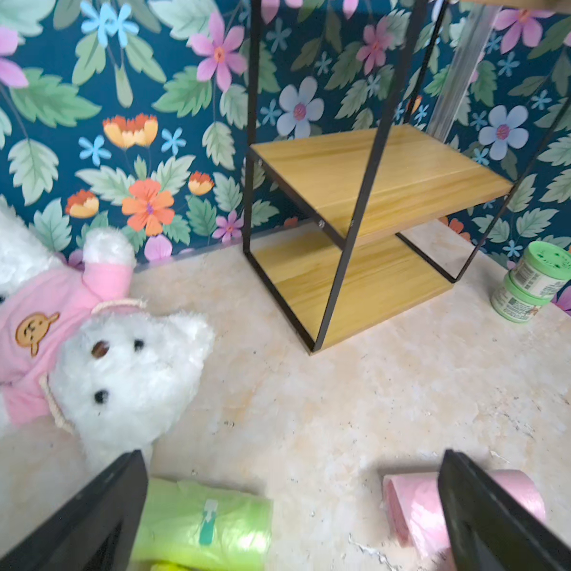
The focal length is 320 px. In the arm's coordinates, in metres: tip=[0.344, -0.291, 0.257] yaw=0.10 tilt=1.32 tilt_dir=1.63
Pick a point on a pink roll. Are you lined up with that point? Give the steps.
Pink roll: pixel (415, 509)
Spot straight below the gripper: below the image
Offset right in the image ≈ 0.125 m
Offset up in the image ≈ 0.049 m
Image right, in the arm's axes = (cos(yaw), sin(yaw)) = (cos(0.10), sin(0.10)) = (0.995, 0.100)
Image up, in the arm's axes = (-sin(yaw), cos(yaw)) = (-0.100, 0.995)
Move = offset right · image right + offset up · image up = 0.125 · (0.995, 0.100) + 0.049 · (-0.100, 0.995) = (0.119, 0.061) m
New position = tip + move = (0.344, -0.291) + (0.119, 0.061) = (0.463, -0.230) m
Distance to move = √(0.119² + 0.061²) = 0.134 m
Lined up (within 0.02 m)? 0.134 ≥ 0.02, so no
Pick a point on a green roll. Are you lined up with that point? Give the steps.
Green roll: pixel (203, 524)
Spot straight below the gripper: below the image
Offset right in the image ≈ -0.049 m
Offset up in the image ≈ 0.034 m
Image right, in the arm's axes = (cos(yaw), sin(yaw)) = (cos(0.10), sin(0.10)) = (0.995, 0.100)
Image up, in the arm's axes = (-sin(yaw), cos(yaw)) = (-0.100, 0.995)
Move = offset right · image right + offset up · image up = -0.049 · (0.995, 0.100) + 0.034 · (-0.100, 0.995) = (-0.052, 0.029) m
New position = tip + move = (0.344, -0.291) + (-0.052, 0.029) = (0.292, -0.262) m
Distance to move = √((-0.052)² + 0.029²) = 0.060 m
Lined up (within 0.02 m)? 0.060 ≥ 0.02, so no
